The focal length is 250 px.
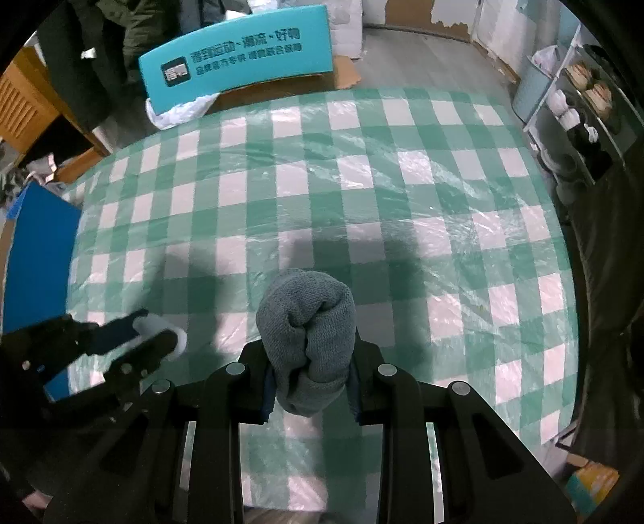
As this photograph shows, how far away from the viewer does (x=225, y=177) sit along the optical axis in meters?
0.233

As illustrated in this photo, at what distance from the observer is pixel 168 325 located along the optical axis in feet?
0.494

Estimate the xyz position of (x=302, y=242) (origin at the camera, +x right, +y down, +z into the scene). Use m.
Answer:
(-0.008, -0.016, 0.211)

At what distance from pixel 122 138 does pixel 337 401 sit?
869 mm

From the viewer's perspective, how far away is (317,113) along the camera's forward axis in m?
0.227

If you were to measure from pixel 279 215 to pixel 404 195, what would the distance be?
114mm

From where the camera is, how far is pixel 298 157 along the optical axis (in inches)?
8.96

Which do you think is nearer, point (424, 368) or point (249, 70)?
point (424, 368)

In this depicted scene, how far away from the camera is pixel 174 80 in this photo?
0.304 m

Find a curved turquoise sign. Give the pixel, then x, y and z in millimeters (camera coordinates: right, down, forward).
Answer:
(238,57), at (-122, -338, 296)

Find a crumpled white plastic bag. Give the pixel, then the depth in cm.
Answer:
(177, 111), 35.1 cm

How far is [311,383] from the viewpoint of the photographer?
3.40 inches

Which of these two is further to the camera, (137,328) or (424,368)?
(424,368)

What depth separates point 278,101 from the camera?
0.230 meters

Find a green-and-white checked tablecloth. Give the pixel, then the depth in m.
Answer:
[403,194], 0.209 m

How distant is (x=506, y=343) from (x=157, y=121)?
0.619 m

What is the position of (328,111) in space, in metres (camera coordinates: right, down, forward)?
(0.017, -0.155, 0.226)

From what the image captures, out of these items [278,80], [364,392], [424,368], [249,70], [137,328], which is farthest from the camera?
[278,80]

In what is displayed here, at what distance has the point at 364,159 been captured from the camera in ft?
0.719

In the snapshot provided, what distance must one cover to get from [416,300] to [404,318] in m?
0.017
